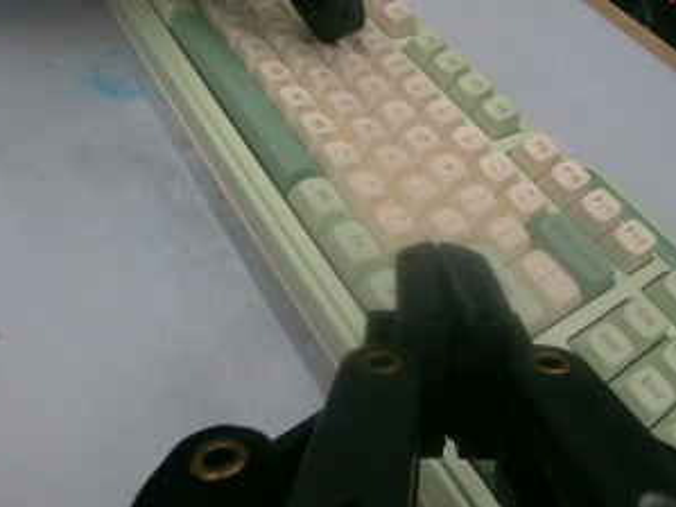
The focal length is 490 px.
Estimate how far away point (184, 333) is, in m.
0.17
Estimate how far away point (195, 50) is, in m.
0.22
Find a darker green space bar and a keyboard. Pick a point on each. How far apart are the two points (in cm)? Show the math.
Darker green space bar: pixel (286, 161), depth ≈ 18.7 cm
Keyboard: pixel (371, 152), depth ≈ 20.2 cm
Gap in the image plane ≈ 3.3 cm
Depth gap = 20.2 - 18.7 = 1.5 cm
Distance = √(gap in the image plane² + depth gap²) = √(3.3² + 1.5²) = 3.6 cm
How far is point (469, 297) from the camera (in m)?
0.09
